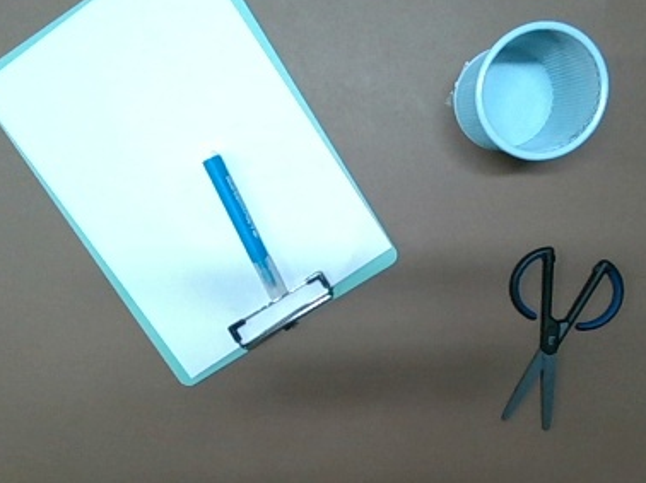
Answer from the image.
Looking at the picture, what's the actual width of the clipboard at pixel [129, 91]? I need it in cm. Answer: ~22.1 centimeters
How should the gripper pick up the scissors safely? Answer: Grip them around the dark handles near the pivot, keeping clear of the open blades.
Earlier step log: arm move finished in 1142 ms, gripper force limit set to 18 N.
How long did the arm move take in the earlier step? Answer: The arm move took 1142 ms.
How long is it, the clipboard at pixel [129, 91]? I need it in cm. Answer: ~31.0 centimeters
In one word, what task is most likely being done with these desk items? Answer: Tidying
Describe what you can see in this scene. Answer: A light teal clipboard holding blank white paper lies on a brown surface, with a blue pen resting on it near the metal clip. To the right are an empty light blue mesh cup and a pair of open scissors with dark handles.
